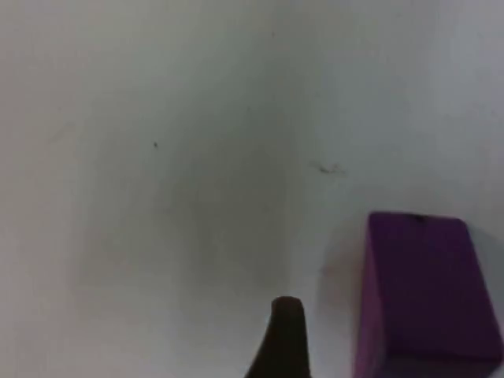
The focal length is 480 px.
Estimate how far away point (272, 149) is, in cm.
14.0
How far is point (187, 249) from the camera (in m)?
0.142
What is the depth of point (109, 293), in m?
0.142
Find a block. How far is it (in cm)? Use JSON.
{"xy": [425, 292], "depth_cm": 12.1}
